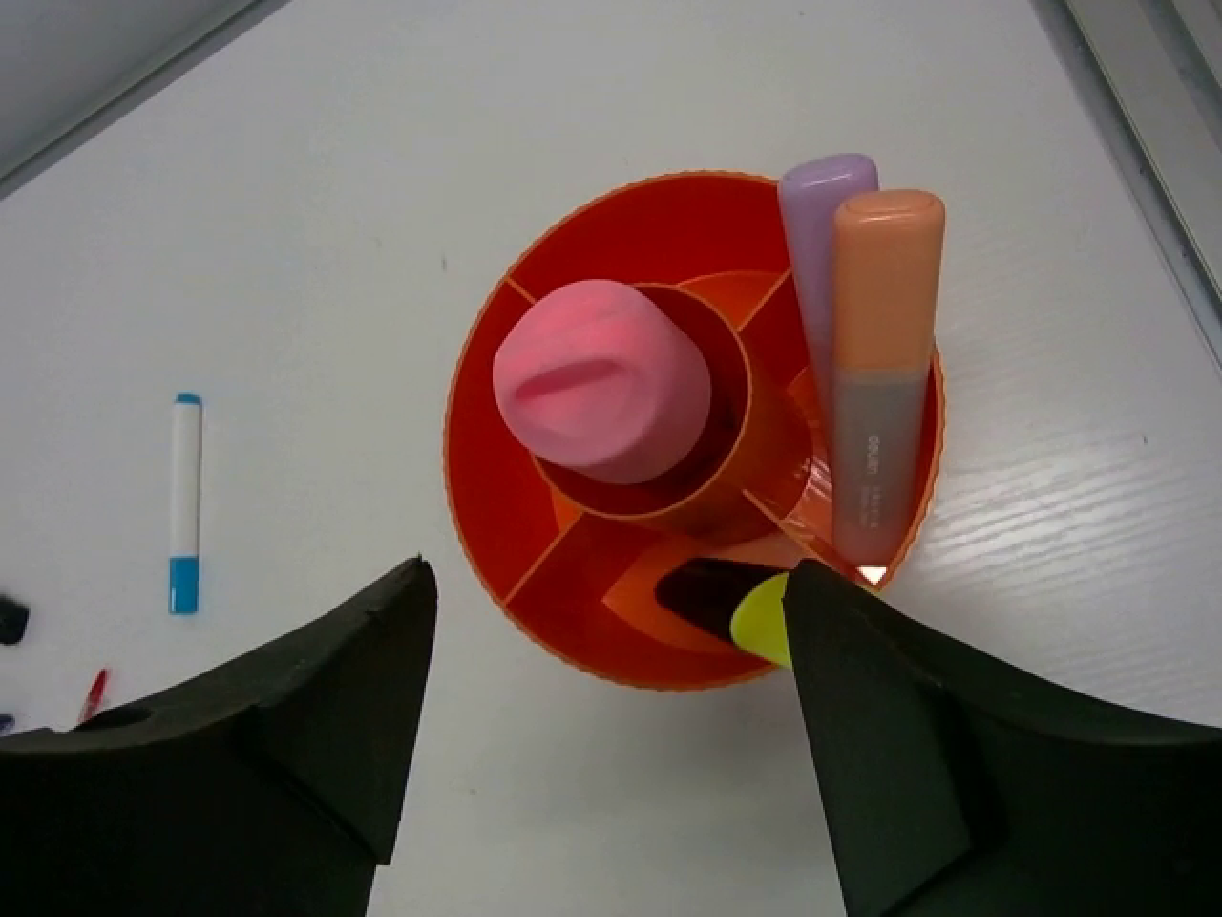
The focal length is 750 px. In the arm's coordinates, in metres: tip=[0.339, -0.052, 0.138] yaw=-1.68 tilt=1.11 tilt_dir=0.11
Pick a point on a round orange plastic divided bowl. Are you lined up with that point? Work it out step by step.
Round orange plastic divided bowl: at (694, 237)
Going straight down, the gripper lands at: (775, 597)
Gap right in the image ≈ -0.005 m
Gap up in the image ≈ 0.113 m
Image right, in the arm's axes = (cos(yaw), sin(yaw)) = (cos(-1.68), sin(-1.68)) = (-0.109, -0.994)
Image up, in the arm's axes = (-sin(yaw), cos(yaw)) = (0.994, -0.109)
Move = gap right · image right + gap up · image up = -0.005 · (-0.109, -0.994) + 0.113 · (0.994, -0.109) = (0.113, -0.007) m
Target = tip + move = (0.339, -0.052) + (0.113, -0.007) = (0.452, -0.059) m
Length of the move = √(0.113² + (-0.007)²) = 0.113 m
Lined up (within 0.02 m)? 0.113 ≥ 0.02, so no
